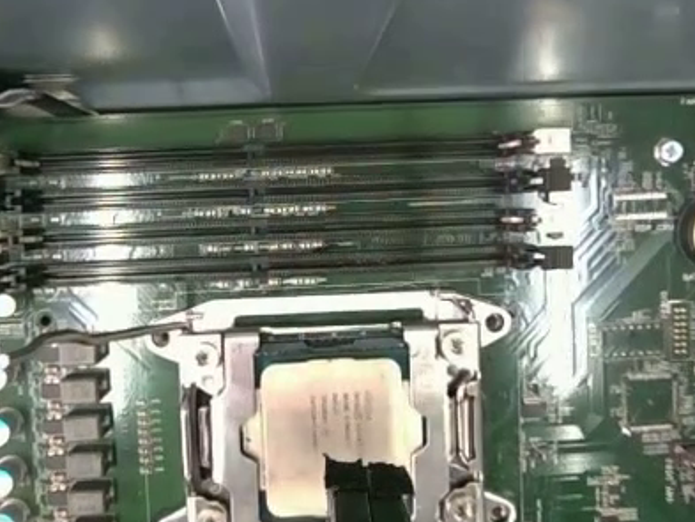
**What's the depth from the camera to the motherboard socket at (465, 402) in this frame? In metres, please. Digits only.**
0.20

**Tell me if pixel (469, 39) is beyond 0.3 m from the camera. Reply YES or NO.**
NO

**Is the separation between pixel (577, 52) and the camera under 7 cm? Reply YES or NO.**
NO

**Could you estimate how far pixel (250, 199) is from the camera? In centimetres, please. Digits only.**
20

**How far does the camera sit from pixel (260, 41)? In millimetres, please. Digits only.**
133

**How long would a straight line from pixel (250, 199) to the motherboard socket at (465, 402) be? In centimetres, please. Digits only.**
8

